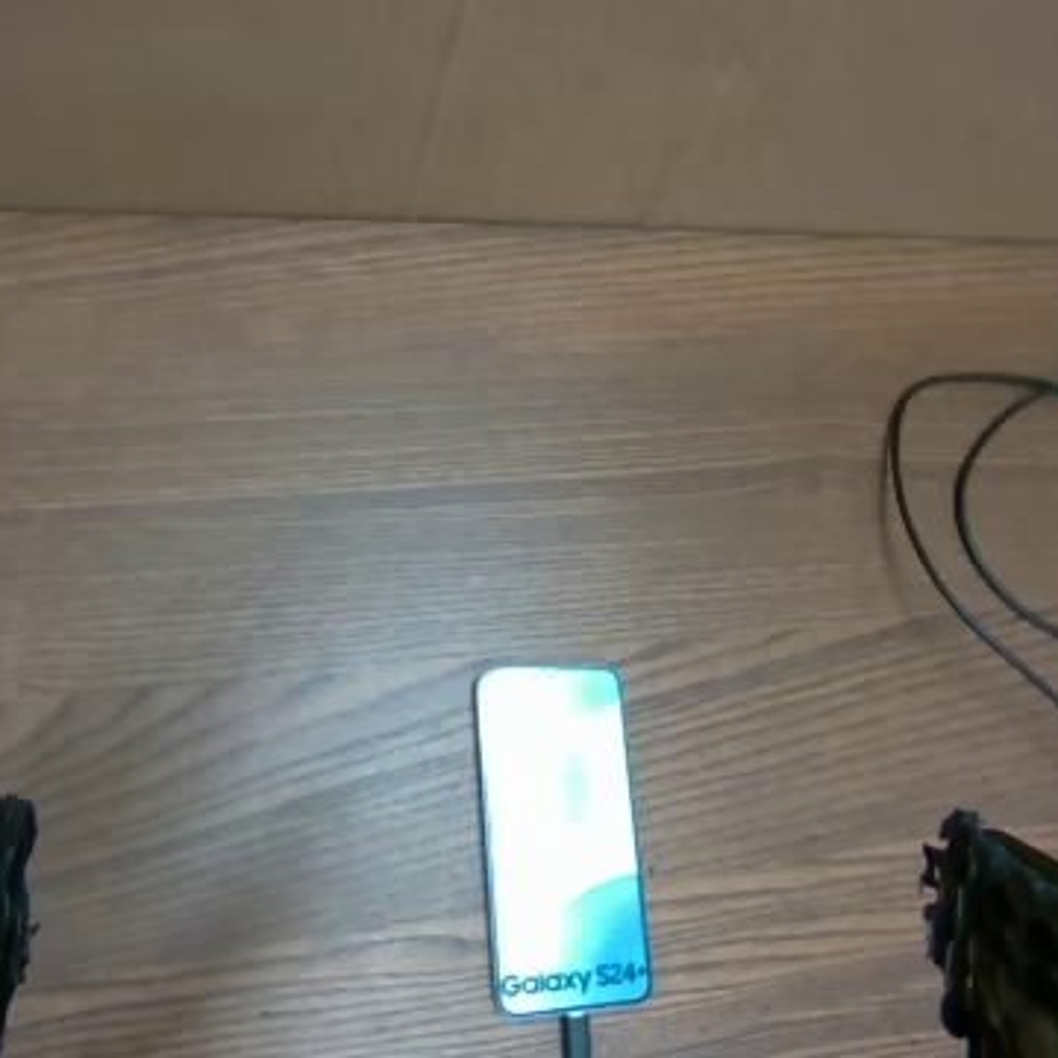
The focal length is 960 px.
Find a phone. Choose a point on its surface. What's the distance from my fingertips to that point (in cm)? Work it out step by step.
Where the fingertips would meet: pixel (480, 868), depth ~ 9.5 cm
Phone: pixel (568, 938), depth ~ 44.4 cm
Ahead = object depth - fingertip depth = 44.4 - 9.5 = 34.9 cm
Right of the fingertips ~ 3.7 cm
Down from the fingertips ~ 15.6 cm
Distance = sqrt(ahead**2 + right**2 + down**2) = sqrt(34.9**2 + 3.7**2 + 15.6**2) = 38.4 cm
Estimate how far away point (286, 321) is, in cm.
51.4
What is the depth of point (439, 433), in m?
0.515
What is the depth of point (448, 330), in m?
0.535
